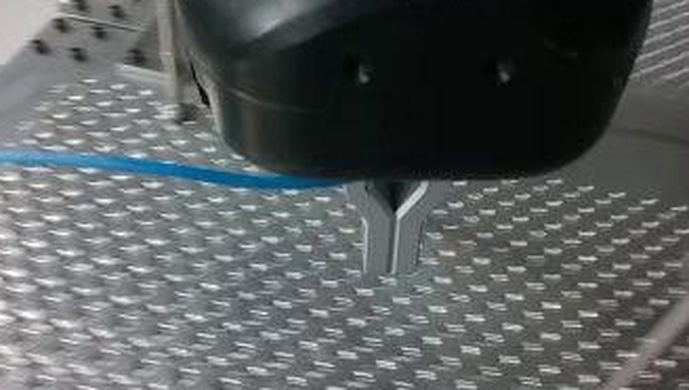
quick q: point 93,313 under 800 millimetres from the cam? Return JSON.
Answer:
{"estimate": true}
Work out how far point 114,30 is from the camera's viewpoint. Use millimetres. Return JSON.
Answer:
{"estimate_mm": 488}
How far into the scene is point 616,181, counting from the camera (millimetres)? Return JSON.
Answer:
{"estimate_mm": 421}
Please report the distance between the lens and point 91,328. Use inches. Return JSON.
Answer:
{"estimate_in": 12.3}
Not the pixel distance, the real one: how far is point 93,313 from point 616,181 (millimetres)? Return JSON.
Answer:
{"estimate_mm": 328}
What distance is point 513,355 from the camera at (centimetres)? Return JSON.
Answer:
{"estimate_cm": 32.3}
